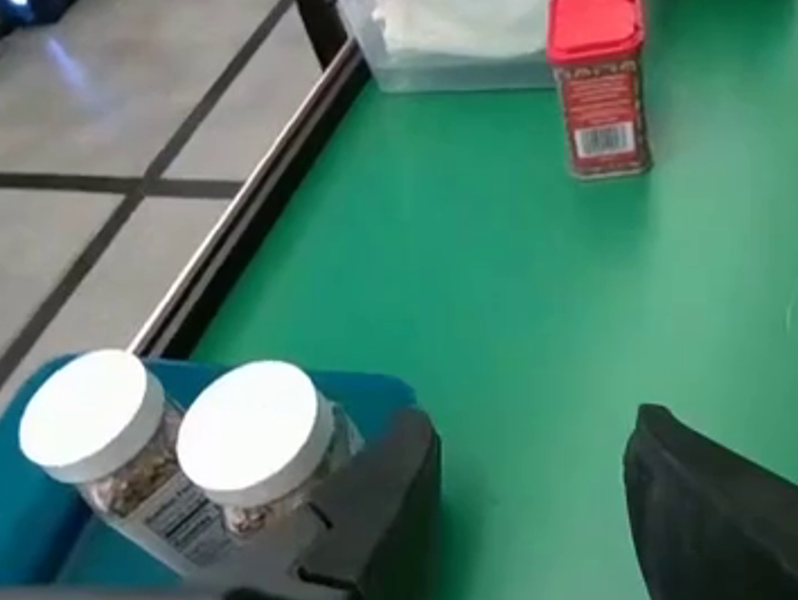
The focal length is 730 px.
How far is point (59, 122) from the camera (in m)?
2.486
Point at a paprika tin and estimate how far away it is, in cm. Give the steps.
Position in the image: (598, 16)
Edges: (558, 81), (642, 77)
Span in the image = √((642 - 558)² + (81 - 77)²) = 84 px
True span ≈ 4.2 cm
Distance = focal length × true span / span in the image = 730 × 4.2 / 84 = 36.5 cm
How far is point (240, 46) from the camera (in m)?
2.538
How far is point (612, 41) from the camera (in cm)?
35.9
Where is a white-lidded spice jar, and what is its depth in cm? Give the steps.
Position in the image: (102, 416)
Edges: (97, 511), (178, 412)
Span in the image = √((178 - 97)² + (511 - 412)²) = 128 px
True span ≈ 4.2 cm
Distance = focal length × true span / span in the image = 730 × 4.2 / 128 = 24.0 cm
